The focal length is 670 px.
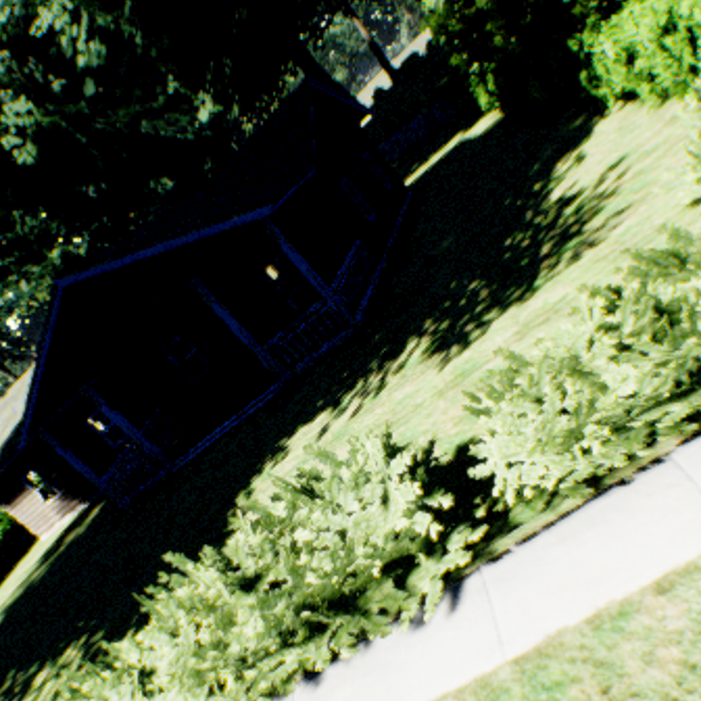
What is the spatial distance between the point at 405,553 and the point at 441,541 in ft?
1.27

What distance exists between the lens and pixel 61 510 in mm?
28111

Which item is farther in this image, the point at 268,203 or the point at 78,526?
the point at 78,526

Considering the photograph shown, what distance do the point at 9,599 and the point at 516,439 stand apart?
77.7ft

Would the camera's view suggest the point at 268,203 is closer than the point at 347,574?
No

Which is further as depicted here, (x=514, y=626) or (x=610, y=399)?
(x=610, y=399)

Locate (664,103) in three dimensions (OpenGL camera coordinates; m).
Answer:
(5.96, 4.52, -13.93)

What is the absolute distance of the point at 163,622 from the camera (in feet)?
21.2

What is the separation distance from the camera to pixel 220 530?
1205 cm

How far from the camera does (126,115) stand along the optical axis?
99.8 feet

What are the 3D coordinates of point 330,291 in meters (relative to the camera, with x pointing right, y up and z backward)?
(-0.52, 1.29, -16.97)

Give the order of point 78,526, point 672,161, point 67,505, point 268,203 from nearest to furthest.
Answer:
point 672,161 < point 268,203 < point 78,526 < point 67,505

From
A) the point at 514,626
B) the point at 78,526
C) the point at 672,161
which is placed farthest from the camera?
the point at 78,526

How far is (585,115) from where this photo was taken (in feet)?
59.7

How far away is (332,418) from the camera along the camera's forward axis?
12.7m

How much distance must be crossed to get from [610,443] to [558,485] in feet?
1.80

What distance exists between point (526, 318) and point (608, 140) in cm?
656

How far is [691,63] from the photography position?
11.2m

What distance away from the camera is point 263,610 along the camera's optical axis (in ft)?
18.7

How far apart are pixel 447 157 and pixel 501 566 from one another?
2886cm

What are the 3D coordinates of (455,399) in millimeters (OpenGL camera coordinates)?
(1453, -762, -9358)

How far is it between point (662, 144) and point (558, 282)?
3.62 metres

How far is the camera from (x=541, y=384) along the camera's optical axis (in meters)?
6.12
